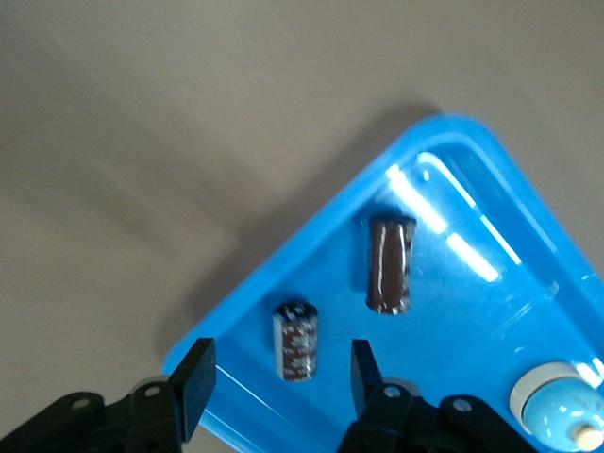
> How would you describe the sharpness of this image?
Slightly soft and grainy
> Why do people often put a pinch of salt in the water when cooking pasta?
It seasons the pasta as it cooks.
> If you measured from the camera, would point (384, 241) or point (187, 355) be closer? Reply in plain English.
For point (384, 241) versus point (187, 355), closer to the camera is point (187, 355).
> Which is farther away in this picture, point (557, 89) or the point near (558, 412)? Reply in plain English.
Checking point (557, 89) against the point near (558, 412), the farther from the camera turns out to be the point near (558, 412).
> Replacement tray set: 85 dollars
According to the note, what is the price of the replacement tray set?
85 dollars
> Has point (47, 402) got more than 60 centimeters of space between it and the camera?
no
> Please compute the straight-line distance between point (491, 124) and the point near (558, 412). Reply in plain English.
Going straight from point (491, 124) to the point near (558, 412) covers 21.4 centimeters.
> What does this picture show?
A black gripper reaches toward a shiny blue tray holding two dark brown cylinders and a light blue and white rounded object, on a plain greyish-beige surface.
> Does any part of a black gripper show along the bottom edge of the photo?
Yes, it does.
